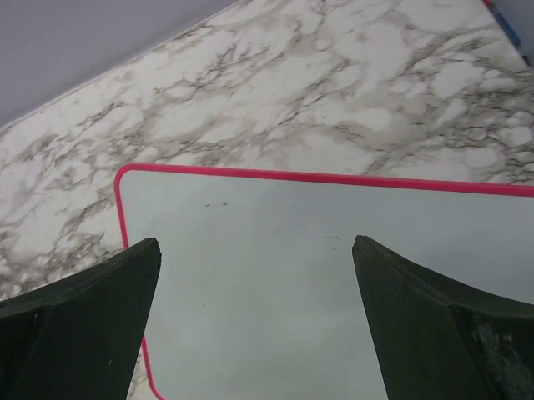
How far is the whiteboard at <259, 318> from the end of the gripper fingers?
approximately 6.3 inches
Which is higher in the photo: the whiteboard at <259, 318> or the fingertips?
the fingertips
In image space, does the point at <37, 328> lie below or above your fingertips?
below
